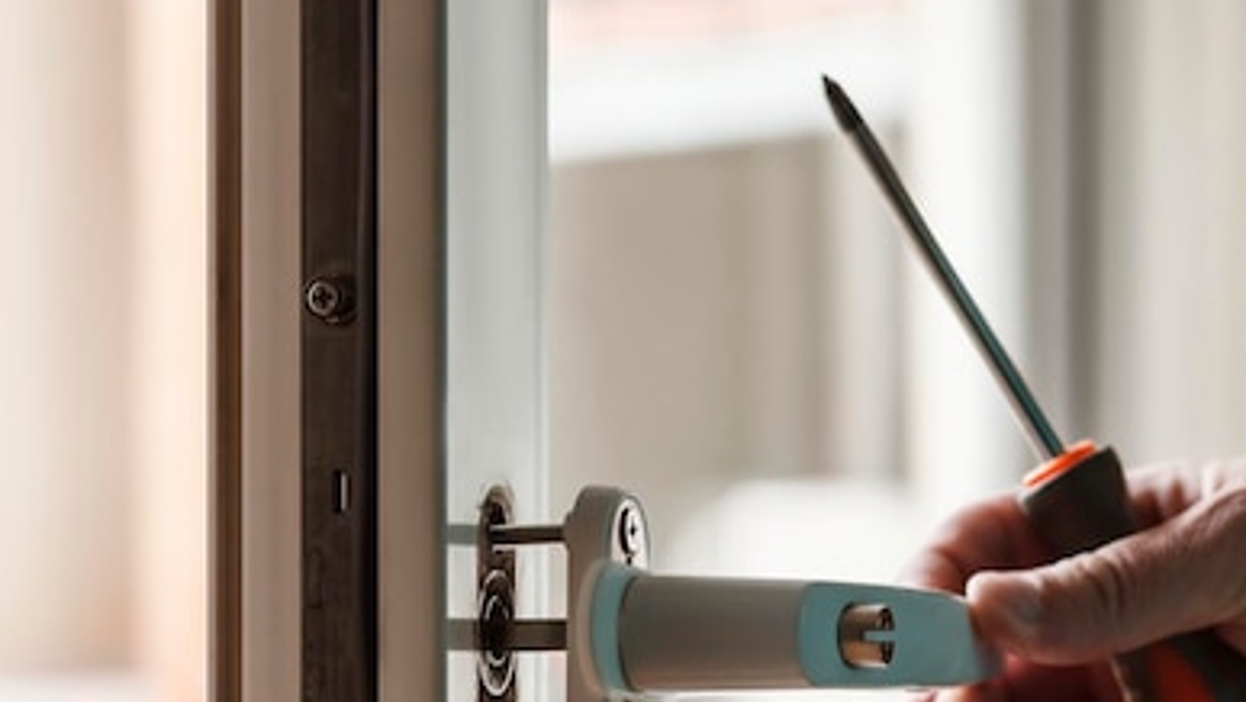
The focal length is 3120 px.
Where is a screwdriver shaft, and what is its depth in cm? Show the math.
Position in the image: (944, 272)
Endpoints: (825, 78), (1057, 455)
Span in the image = √((1057 − 825)² + (455 − 78)²) = 443 px
Real span ≈ 10.1 cm
Depth = focal length × real span ÷ span in the image = 3120 × 10.1 ÷ 443 = 71.1 cm
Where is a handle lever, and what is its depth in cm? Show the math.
Position in the image: (700, 635)
Endpoints: (449, 635), (996, 661)
Span in the image = √((996 − 449)² + (661 − 635)²) = 548 px
Real span ≈ 10.2 cm
Depth = focal length × real span ÷ span in the image = 3120 × 10.2 ÷ 548 = 58.1 cm
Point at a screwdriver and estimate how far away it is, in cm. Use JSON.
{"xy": [1170, 671], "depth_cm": 74.0}
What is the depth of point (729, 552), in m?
1.000
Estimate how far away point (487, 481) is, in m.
0.593
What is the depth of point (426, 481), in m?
0.574
